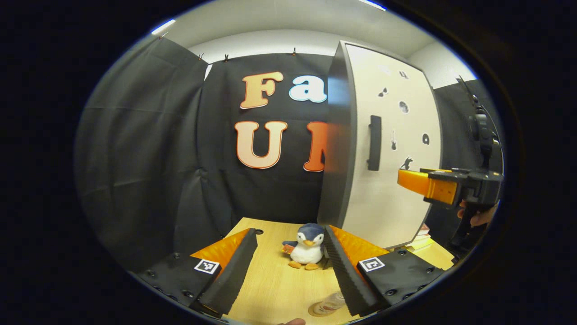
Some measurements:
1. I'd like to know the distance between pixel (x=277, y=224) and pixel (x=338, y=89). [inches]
33.6 in
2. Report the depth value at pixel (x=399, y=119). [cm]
29.4 cm
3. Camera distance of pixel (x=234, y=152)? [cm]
87.5 cm
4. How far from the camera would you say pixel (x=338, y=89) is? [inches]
16.6 in
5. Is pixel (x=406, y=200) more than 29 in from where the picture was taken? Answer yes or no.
no
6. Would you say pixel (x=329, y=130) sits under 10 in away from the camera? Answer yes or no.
no
